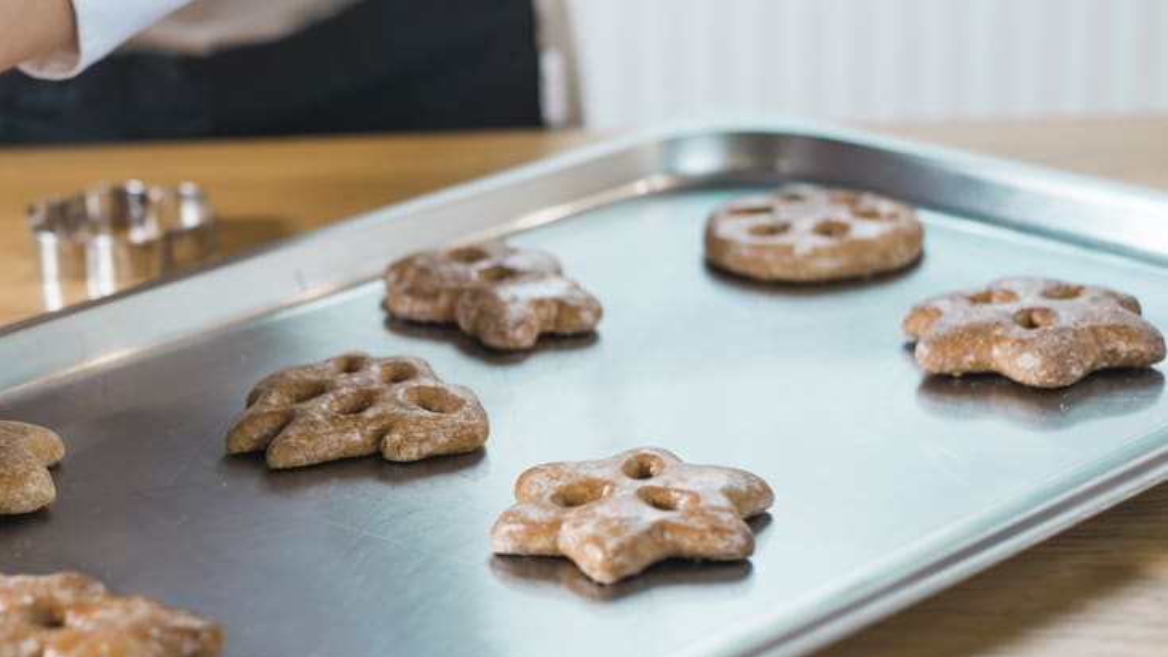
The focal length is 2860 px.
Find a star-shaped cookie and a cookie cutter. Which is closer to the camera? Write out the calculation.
Star-shaped cookie: pixel (45, 640), depth: about 72.9 cm
Cookie cutter: pixel (119, 237), depth: about 113.8 cm
Comparison: 72.9 < 113.8
Answer: star-shaped cookie
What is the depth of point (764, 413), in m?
0.899
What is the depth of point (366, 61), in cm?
134.9
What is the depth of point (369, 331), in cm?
100.3
